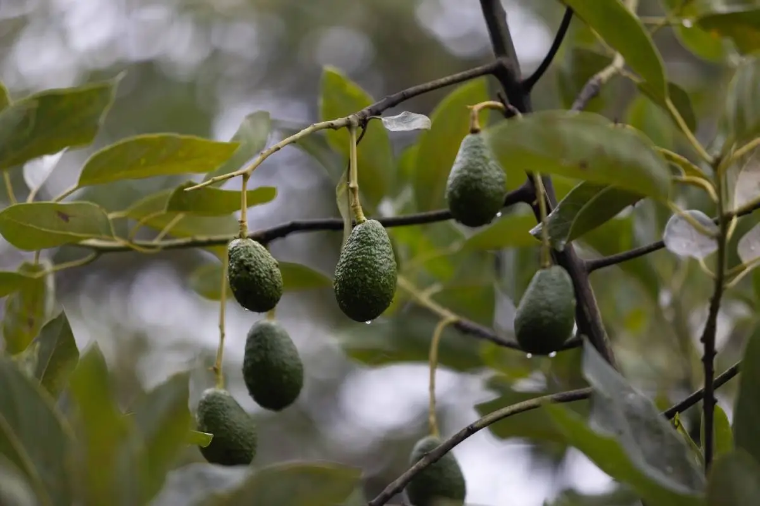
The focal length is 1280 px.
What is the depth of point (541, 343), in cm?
114.3
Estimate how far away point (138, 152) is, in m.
1.355
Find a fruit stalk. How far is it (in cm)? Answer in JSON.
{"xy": [354, 178], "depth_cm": 118.4}
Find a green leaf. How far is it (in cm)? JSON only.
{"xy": [581, 151], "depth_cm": 97.6}
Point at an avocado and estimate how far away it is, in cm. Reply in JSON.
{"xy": [365, 273], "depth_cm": 112.8}
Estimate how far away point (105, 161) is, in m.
1.370
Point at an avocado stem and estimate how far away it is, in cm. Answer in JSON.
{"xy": [221, 327], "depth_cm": 135.8}
